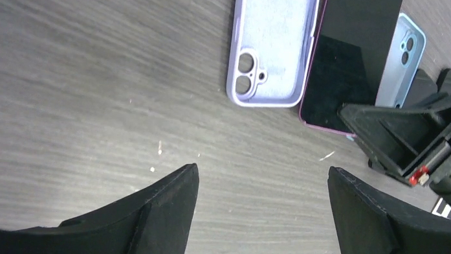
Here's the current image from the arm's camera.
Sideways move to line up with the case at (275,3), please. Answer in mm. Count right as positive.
11
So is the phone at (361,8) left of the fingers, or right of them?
right
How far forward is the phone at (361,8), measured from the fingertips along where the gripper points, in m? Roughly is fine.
0.16
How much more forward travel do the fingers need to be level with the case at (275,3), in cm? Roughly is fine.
15
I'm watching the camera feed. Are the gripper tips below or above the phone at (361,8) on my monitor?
below
